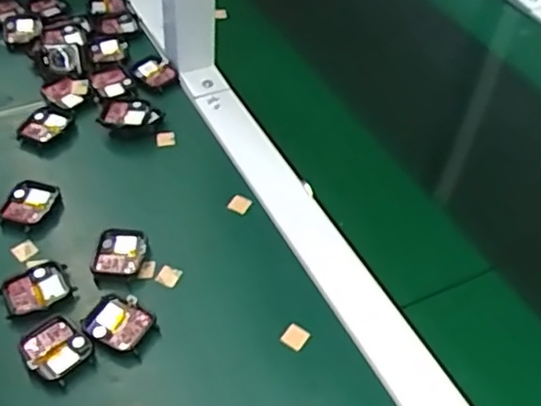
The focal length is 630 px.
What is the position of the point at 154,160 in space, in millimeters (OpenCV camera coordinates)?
(-103, -38, 564)

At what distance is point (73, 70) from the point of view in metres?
0.614

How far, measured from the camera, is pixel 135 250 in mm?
484

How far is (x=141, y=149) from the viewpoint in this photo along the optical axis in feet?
1.875

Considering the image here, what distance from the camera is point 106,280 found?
1.549 feet

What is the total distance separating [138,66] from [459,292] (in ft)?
1.201

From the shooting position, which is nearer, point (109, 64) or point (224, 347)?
point (224, 347)

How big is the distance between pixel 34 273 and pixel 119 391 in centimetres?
11.1

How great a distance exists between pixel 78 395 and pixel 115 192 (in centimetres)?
18.0

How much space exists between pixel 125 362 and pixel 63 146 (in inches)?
8.78

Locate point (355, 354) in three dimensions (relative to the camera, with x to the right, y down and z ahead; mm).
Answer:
(59, 104, 436)

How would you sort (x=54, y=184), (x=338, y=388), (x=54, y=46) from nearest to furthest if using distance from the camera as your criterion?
(x=338, y=388)
(x=54, y=184)
(x=54, y=46)

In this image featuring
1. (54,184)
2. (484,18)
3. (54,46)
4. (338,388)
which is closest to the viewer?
(338,388)

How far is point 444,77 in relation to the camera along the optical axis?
0.869 meters

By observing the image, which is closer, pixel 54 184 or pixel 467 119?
pixel 54 184

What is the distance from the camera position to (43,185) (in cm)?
51.7

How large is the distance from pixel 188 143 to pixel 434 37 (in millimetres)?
416

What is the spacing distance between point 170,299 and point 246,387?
0.291ft

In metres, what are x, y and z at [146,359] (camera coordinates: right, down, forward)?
(-0.084, 0.106, 0.433)

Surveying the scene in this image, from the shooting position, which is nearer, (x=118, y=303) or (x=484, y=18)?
(x=118, y=303)

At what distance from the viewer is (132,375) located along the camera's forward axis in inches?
16.81

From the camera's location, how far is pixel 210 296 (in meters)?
0.471

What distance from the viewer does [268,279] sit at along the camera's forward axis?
0.476 meters
